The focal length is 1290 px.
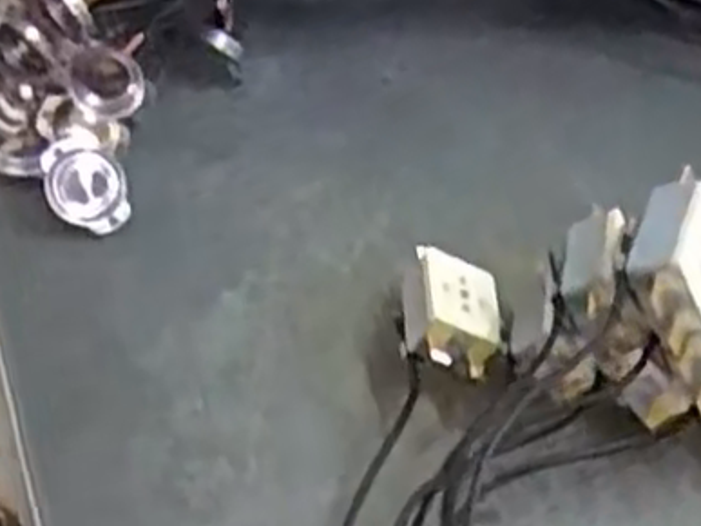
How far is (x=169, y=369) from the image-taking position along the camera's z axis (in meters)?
0.430

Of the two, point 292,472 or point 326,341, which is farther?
point 326,341

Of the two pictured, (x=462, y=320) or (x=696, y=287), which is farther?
(x=462, y=320)

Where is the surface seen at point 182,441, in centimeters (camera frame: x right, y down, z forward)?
(-5.2, 5.6, 40.3)

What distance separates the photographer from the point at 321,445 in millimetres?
405

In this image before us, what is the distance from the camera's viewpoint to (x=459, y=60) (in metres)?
0.550

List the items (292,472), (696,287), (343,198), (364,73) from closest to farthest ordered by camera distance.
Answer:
(696,287) → (292,472) → (343,198) → (364,73)

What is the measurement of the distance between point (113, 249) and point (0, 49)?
0.276 ft

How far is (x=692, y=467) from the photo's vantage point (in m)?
0.401

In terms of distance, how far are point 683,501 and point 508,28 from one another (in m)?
0.250

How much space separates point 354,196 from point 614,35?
0.490ft

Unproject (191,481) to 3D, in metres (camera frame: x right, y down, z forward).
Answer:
(-0.049, 0.067, 0.395)

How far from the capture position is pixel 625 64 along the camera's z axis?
1.796 ft

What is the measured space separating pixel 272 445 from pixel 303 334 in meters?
0.050

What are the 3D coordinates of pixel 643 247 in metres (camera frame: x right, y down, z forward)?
(0.082, -0.004, 0.357)

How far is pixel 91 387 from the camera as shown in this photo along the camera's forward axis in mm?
422

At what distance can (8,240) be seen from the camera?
47.3 centimetres

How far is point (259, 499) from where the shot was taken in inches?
15.48

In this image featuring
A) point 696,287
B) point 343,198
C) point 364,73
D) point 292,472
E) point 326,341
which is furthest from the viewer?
point 364,73

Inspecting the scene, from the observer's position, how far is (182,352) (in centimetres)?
43.4

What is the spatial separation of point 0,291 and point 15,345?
26 millimetres

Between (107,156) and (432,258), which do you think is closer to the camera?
(432,258)

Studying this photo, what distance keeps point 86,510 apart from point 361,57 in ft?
0.827
